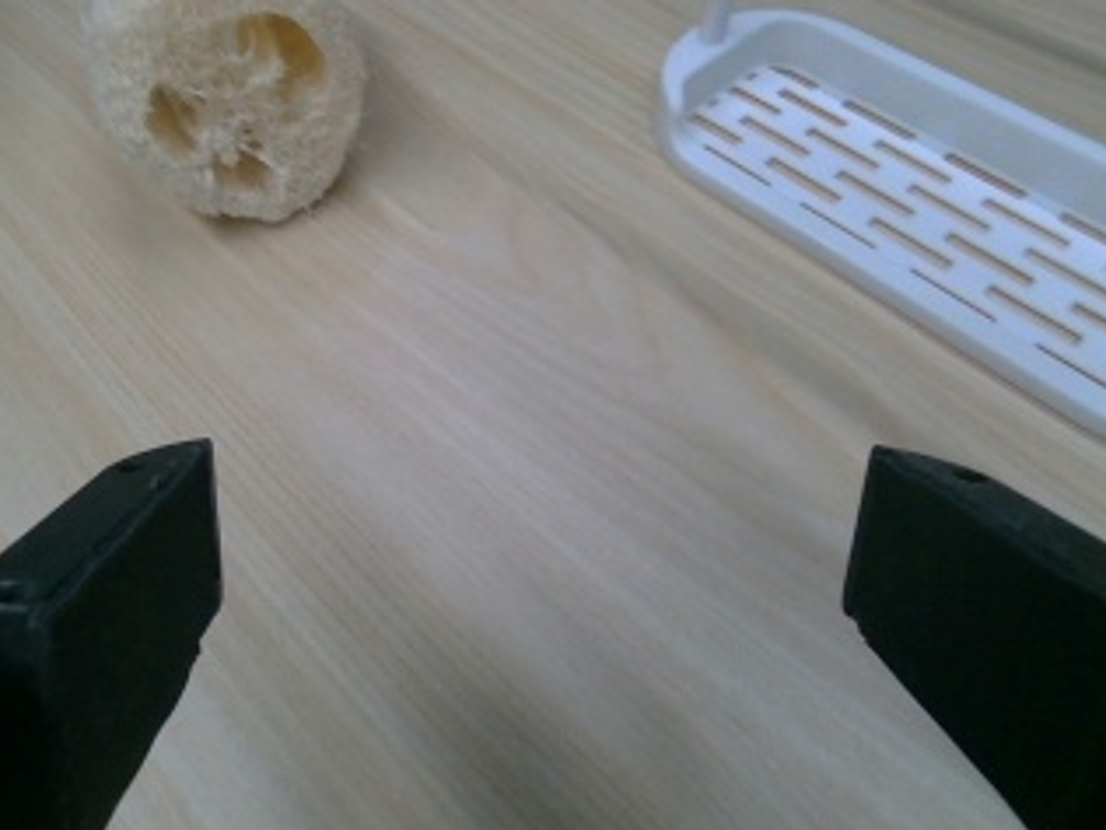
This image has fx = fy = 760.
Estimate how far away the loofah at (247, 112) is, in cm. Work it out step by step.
Actual span ≈ 5.9 cm
Opposite edges: (103, 112), (362, 112)
Span in pixels = 362 − 103 = 259 px
Distance from the camera = focal length × actual span / span in pixels = 760 × 5.9 / 259 = 17.3 cm
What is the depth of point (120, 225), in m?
0.207
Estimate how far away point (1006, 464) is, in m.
0.159
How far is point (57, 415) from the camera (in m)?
0.175
